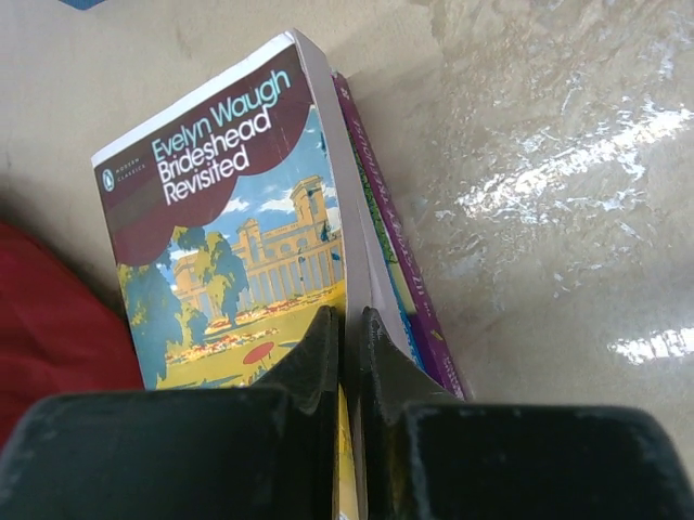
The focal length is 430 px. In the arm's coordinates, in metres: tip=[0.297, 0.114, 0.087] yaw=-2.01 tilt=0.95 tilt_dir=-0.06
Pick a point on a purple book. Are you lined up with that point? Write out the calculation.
Purple book: pixel (401, 260)
Going straight down, the gripper lands at: (404, 303)
Error right in the picture ≈ -0.003 m
Error up in the picture ≈ 0.020 m
Picture right, in the arm's axes = (cos(yaw), sin(yaw)) = (cos(-2.01), sin(-2.01)) = (-0.425, -0.905)
Picture up, in the arm's axes = (-sin(yaw), cos(yaw)) = (0.905, -0.425)
Move = error right × picture right + error up × picture up = -0.003 × (-0.425, -0.905) + 0.020 × (0.905, -0.425) = (0.019, -0.006) m
New position = tip + move = (0.297, 0.114) + (0.019, -0.006) = (0.316, 0.108) m
Distance to move = √(0.019² + (-0.006)²) = 0.01992 m
Lined up (within 0.02 m)? 0.01992 < 0.02, so yes
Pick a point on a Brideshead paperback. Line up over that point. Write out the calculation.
Brideshead paperback: pixel (228, 228)
Going straight down, the gripper lands at: (404, 303)
Error right in the picture ≈ -0.054 m
Error up in the picture ≈ 0.032 m
Picture right, in the arm's axes = (cos(yaw), sin(yaw)) = (cos(-2.01), sin(-2.01)) = (-0.425, -0.905)
Picture up, in the arm's axes = (-sin(yaw), cos(yaw)) = (0.905, -0.425)
Move = error right × picture right + error up × picture up = -0.054 × (-0.425, -0.905) + 0.032 × (0.905, -0.425) = (0.052, 0.035) m
New position = tip + move = (0.297, 0.114) + (0.052, 0.035) = (0.349, 0.149) m
Distance to move = √(0.052² + 0.035²) = 0.063 m
Lined up before the move (within 0.02 m)? 0.063 ≥ 0.02, so no
